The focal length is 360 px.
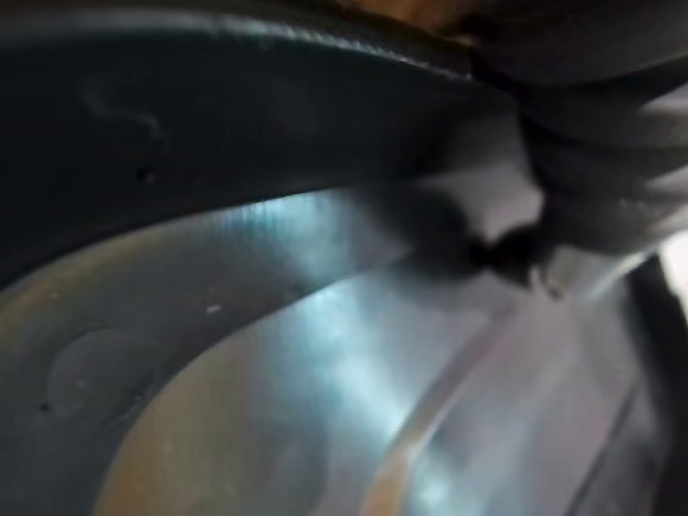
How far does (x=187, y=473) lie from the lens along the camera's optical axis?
0.204ft

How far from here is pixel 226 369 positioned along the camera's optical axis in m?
0.067

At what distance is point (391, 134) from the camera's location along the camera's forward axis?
7.1cm

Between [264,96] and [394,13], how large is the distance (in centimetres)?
3.2

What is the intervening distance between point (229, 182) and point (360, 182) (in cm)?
2.8

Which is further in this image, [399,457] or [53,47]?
[399,457]

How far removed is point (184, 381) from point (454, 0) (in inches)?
3.11

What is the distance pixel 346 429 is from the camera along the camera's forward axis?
0.256ft

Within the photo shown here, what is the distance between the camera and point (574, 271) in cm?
8.1

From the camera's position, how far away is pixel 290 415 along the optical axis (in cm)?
7.2

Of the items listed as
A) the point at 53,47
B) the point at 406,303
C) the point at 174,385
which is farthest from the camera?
the point at 406,303

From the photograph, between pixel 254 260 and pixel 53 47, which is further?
pixel 254 260

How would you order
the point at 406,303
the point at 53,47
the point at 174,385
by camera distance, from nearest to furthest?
the point at 53,47 → the point at 174,385 → the point at 406,303

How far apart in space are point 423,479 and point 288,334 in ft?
0.164

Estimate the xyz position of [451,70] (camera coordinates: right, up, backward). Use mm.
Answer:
(18, 32, -62)

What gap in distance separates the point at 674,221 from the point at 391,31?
0.059 m

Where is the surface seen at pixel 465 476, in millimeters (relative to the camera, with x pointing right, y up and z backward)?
(32, -58, -91)

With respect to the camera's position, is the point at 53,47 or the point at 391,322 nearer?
the point at 53,47

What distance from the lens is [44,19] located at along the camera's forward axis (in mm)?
38

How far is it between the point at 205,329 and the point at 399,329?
4.4cm

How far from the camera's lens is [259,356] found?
0.231 feet

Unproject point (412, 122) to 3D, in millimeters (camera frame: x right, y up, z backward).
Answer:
(13, 26, -70)

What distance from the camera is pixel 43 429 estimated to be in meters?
0.053
